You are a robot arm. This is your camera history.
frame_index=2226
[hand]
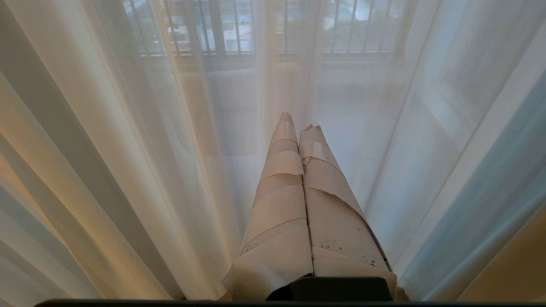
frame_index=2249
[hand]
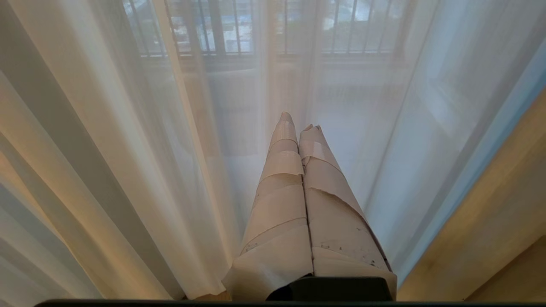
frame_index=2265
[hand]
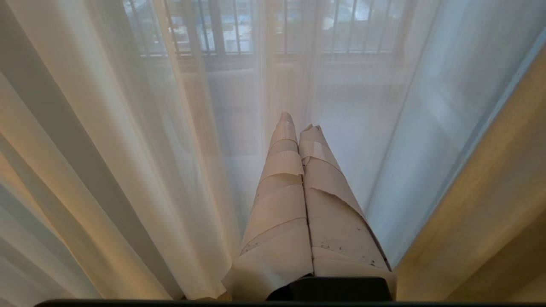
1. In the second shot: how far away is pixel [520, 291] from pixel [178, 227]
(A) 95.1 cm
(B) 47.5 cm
A
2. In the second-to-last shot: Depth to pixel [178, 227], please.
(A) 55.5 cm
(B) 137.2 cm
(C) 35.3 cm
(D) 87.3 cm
D
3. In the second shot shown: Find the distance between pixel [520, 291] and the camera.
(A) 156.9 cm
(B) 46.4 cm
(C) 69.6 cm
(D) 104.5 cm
C
